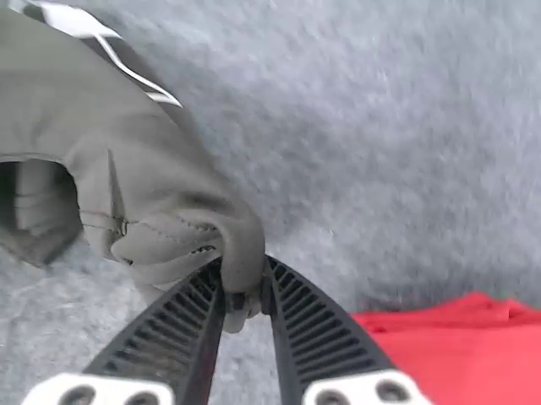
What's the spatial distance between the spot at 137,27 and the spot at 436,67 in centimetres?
around 20.2 centimetres
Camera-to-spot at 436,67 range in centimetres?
around 26.6 centimetres
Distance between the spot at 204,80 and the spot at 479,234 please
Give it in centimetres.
around 22.0 centimetres
